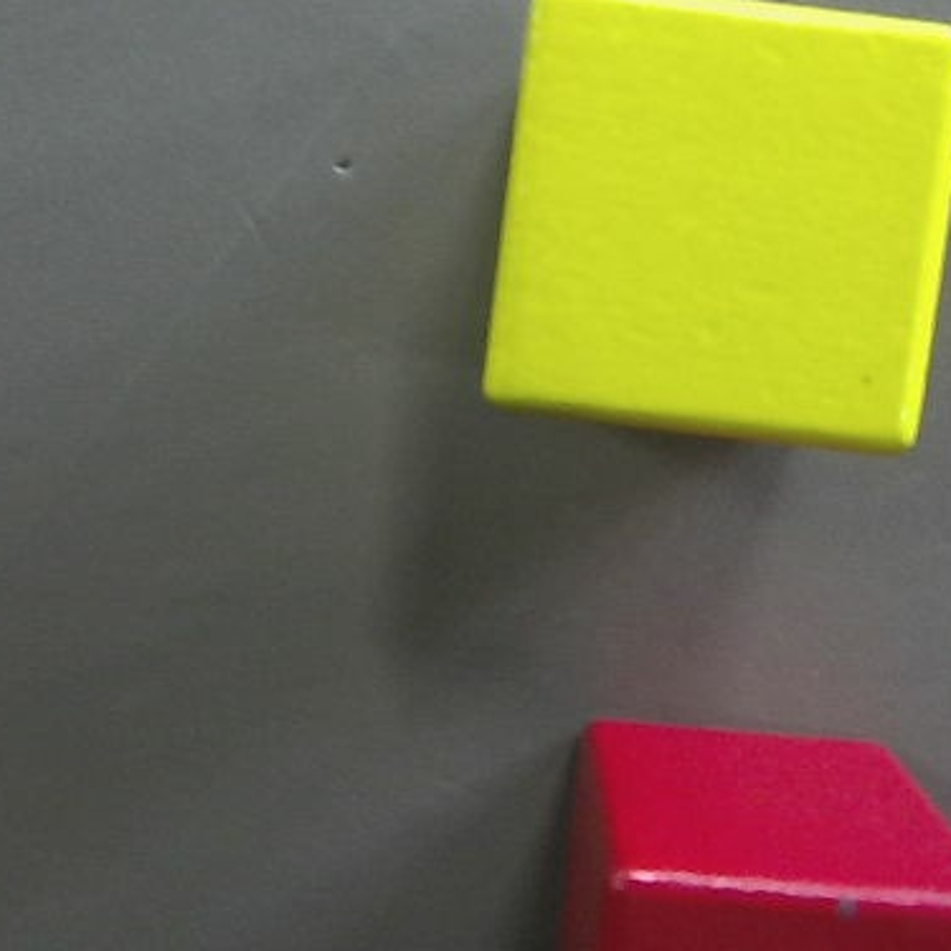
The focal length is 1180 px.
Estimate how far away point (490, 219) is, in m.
0.181
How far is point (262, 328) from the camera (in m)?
0.182
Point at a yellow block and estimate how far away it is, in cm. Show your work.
Position in the image: (729, 219)
Edges: (507, 189), (948, 243)
Apparent size = √((948 − 507)² + (243 − 189)²) = 444 px
Actual size ≈ 4.9 cm
Distance from the camera = focal length × actual size ÷ apparent size = 1180 × 4.9 ÷ 444 = 13.0 cm
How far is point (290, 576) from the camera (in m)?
0.184
